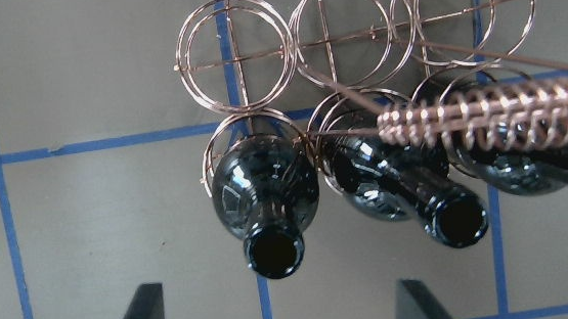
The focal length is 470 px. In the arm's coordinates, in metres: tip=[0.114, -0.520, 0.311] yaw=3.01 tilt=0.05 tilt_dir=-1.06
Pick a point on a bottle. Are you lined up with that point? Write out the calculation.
Bottle: pixel (264, 186)
Where the gripper would land: (273, 249)
Error right in the image ≈ -0.003 m
Error up in the image ≈ 0.018 m
Image right, in the arm's axes = (cos(yaw), sin(yaw)) = (cos(3.01), sin(3.01)) = (-0.991, 0.131)
Image up, in the arm's axes = (-sin(yaw), cos(yaw)) = (-0.131, -0.991)
Move = error right × image right + error up × image up = -0.003 × (-0.991, 0.131) + 0.018 × (-0.131, -0.991) = (0.001, -0.018) m
Target = tip + move = (0.114, -0.520) + (0.001, -0.018) = (0.115, -0.538) m
Length of the move = √(0.001² + (-0.018)²) = 0.018 m
Lined up (within 0.02 m)? 0.018 < 0.02, so yes
